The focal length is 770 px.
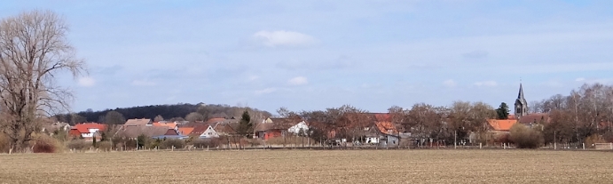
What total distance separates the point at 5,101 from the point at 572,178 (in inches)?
2245

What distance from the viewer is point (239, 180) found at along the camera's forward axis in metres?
31.8

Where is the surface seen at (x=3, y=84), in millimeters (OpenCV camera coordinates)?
(-28964, -686, 72649)

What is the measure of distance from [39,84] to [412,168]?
45628 millimetres

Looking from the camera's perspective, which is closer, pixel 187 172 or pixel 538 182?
pixel 538 182

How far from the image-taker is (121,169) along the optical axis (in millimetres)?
42320

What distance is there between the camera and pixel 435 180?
30795 millimetres

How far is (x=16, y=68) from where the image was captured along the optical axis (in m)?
73.0

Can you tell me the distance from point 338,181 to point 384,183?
7.14 feet

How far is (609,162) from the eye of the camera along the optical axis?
1894 inches

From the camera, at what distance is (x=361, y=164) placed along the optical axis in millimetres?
47696

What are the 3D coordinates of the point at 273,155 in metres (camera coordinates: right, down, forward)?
(-2.93, 5.62, 68.40)

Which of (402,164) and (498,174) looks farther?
(402,164)

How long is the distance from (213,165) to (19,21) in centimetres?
3705

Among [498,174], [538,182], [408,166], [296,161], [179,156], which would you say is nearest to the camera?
[538,182]

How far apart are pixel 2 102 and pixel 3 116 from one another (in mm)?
1308

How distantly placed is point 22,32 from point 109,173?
136 feet

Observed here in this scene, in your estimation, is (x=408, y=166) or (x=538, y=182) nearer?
(x=538, y=182)

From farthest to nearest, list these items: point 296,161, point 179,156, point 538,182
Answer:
point 179,156 → point 296,161 → point 538,182

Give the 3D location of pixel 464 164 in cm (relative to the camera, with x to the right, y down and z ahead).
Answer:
(921, 425, 4516)

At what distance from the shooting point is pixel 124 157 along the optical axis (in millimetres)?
62398

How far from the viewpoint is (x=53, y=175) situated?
36072 mm

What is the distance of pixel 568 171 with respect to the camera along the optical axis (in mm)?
37916
